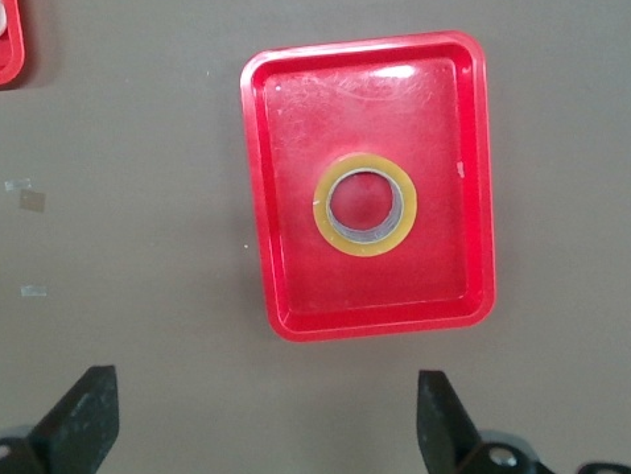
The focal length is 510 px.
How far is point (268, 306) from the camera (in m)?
0.592
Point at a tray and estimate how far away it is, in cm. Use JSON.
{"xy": [302, 273], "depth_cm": 61.3}
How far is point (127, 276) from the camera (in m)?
0.617
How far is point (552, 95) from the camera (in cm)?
57.6
